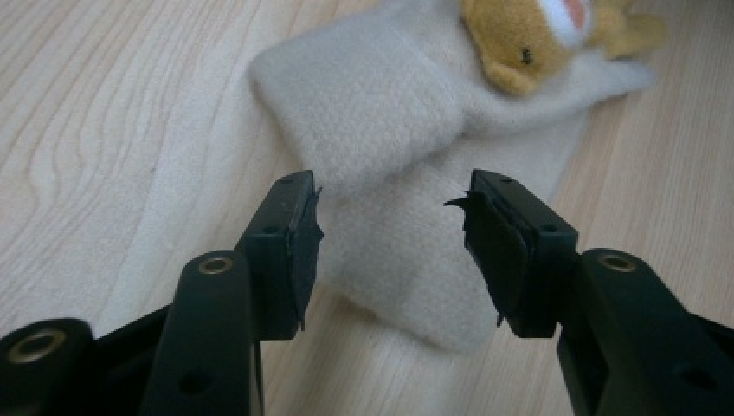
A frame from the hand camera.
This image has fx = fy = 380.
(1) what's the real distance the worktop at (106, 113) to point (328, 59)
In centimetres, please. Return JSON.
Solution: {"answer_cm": 8}
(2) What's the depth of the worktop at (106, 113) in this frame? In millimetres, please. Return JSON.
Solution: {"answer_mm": 135}
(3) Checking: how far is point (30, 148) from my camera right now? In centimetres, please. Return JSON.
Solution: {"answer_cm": 13}
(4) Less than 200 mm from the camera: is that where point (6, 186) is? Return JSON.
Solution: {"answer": true}
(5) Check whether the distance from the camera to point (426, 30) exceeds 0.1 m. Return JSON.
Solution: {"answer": true}
